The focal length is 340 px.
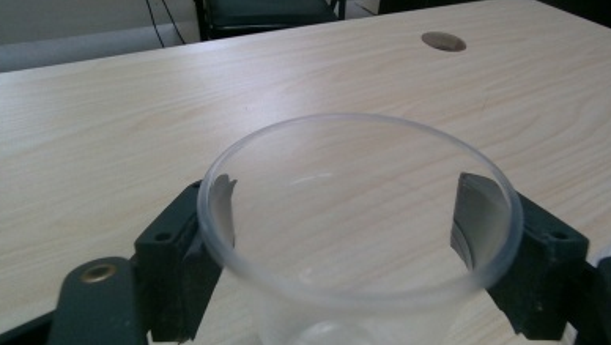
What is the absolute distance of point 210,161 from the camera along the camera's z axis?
21.7 cm

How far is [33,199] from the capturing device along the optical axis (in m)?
0.188

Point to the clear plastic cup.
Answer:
(358, 246)

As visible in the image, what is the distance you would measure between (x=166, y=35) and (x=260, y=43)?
1067mm

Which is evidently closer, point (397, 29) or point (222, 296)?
point (222, 296)

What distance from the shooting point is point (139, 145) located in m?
0.224

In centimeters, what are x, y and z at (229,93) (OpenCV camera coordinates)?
(-6.1, -6.2, 27.3)

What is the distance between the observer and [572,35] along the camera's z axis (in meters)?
0.413

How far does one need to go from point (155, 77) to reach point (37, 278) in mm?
177

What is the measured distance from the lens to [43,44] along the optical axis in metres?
1.093

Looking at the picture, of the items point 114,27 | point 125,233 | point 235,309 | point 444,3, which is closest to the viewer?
point 235,309

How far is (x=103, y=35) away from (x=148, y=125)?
117.9 cm

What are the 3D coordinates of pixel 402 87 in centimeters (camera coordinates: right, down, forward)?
(8.5, -7.4, 29.7)

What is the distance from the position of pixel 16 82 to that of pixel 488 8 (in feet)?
1.760

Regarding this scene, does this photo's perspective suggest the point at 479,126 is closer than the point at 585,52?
Yes

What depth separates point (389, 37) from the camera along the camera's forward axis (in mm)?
370

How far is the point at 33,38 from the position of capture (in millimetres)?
1086

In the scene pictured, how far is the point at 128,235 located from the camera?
17.6 cm
